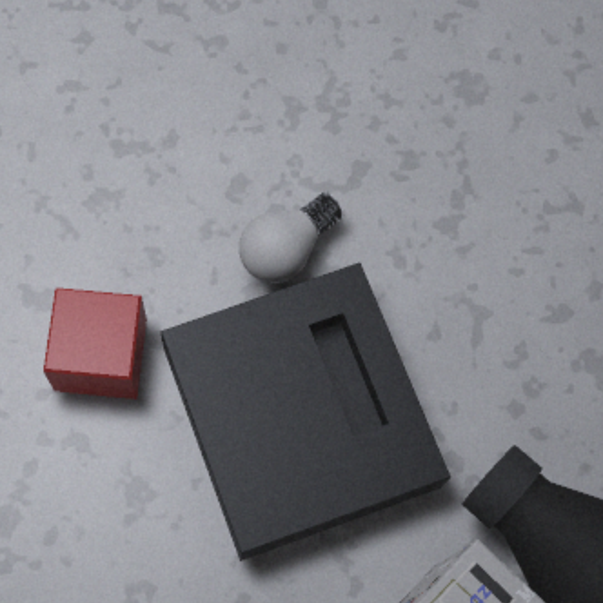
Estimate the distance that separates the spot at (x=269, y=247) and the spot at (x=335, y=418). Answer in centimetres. Approx. 7 cm
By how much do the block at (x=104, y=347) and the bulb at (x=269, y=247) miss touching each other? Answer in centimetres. Approx. 4 cm
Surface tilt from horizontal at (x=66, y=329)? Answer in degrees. Approx. 0°
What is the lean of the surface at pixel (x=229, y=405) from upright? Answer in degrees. Approx. 90°
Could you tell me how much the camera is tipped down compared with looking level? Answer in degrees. Approx. 72°
